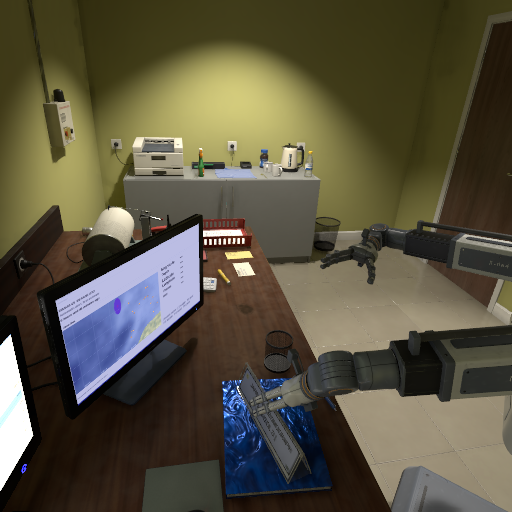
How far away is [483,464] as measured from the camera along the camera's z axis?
166.7cm

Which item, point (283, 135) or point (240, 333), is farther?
point (283, 135)

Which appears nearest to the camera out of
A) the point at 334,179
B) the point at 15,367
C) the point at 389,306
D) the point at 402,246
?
the point at 15,367

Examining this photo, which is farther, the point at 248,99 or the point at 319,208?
the point at 319,208

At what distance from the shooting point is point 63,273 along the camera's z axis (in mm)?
1558

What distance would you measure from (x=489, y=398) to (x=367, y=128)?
2536mm

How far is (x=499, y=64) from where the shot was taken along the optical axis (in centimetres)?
267.3

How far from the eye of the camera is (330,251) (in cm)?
372.7

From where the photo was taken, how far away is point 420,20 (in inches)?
126.54

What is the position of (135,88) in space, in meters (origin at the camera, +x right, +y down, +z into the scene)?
(-0.995, -1.382, 3.019)

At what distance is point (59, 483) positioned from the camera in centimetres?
76.3

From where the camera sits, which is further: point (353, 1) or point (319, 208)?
point (319, 208)

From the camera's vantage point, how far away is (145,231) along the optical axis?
1444 millimetres

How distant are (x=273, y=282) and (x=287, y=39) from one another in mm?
2460

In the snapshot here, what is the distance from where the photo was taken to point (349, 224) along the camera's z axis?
13.003 feet

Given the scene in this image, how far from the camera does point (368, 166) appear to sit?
12.187ft

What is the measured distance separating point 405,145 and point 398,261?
3.870ft

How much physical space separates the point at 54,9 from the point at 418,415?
3085 mm

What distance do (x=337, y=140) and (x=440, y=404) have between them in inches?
97.71

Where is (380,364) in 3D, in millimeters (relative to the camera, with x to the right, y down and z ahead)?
(211, 184, 620)

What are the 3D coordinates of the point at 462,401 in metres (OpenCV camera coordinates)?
(1.130, 0.796, 2.001)

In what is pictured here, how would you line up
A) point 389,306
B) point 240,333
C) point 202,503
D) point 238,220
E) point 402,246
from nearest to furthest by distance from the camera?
1. point 202,503
2. point 402,246
3. point 240,333
4. point 238,220
5. point 389,306

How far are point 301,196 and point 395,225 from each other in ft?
4.897
